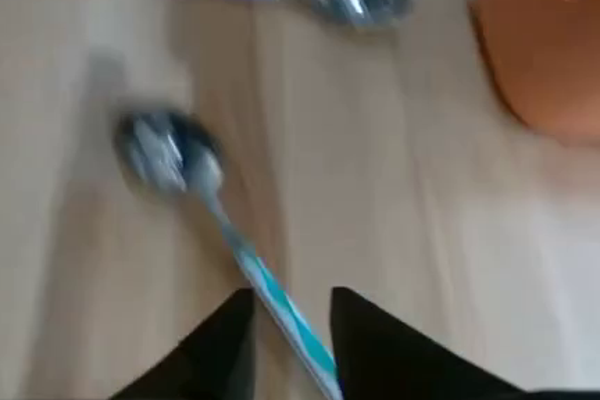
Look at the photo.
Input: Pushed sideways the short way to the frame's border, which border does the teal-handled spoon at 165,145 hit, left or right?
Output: left
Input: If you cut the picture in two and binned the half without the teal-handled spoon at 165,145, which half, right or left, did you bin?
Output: right
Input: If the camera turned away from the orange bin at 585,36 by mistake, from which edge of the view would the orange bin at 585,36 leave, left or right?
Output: right
